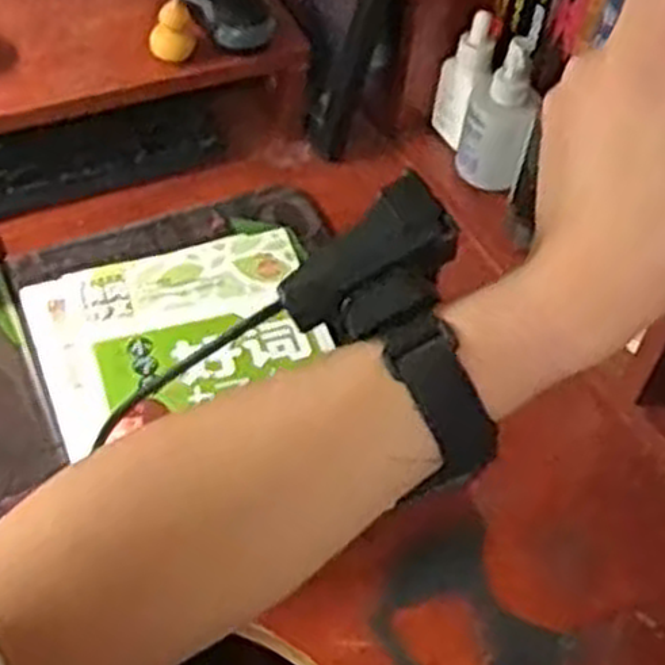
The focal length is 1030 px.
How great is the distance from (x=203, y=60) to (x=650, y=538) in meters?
0.466

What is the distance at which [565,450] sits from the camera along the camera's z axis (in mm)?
690

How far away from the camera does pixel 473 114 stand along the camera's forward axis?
0.803 m

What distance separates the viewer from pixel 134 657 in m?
0.382

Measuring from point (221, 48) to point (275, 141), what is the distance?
121 millimetres

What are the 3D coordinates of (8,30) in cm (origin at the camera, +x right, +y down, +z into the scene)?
(-25.4, -23.7, 78.6)

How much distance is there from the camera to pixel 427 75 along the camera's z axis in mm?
830

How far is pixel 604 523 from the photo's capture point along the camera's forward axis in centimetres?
66.1

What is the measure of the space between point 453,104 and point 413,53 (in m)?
0.052

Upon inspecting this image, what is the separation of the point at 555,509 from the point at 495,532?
0.146 ft

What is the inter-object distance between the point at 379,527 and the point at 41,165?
0.389 meters

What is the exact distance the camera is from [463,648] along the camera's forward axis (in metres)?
0.605

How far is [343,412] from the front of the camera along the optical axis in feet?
1.266

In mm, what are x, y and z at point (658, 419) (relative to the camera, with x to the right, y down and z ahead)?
(220, 58, 708)

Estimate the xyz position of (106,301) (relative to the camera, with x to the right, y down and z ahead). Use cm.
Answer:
(-15.5, -2.2, 69.6)

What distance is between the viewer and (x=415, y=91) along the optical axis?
0.837 metres

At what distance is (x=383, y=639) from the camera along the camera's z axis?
1.987ft

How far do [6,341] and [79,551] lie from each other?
366 mm
